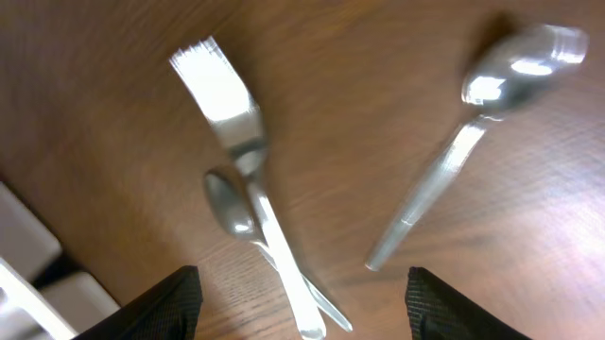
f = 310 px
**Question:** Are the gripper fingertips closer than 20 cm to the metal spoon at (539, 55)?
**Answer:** yes

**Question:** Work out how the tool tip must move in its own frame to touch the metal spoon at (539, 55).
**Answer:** 10.3 cm right; 6.1 cm up; 6.9 cm forward

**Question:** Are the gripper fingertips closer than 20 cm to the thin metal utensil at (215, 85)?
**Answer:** yes

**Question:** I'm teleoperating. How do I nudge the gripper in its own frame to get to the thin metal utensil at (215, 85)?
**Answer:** 4.6 cm left; 4.4 cm up; 9.5 cm forward

